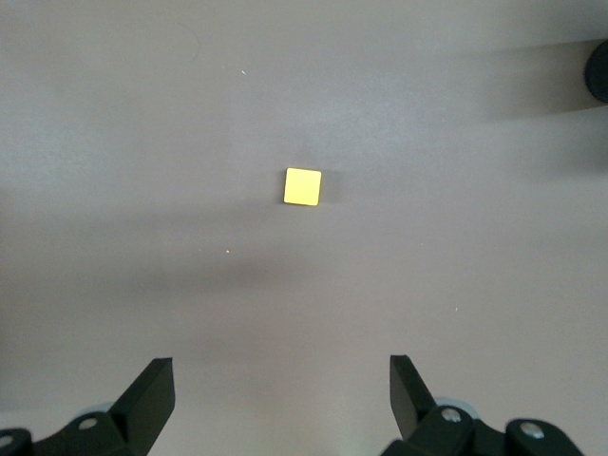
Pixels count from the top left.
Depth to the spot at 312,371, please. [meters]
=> 0.634
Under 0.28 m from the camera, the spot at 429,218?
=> no
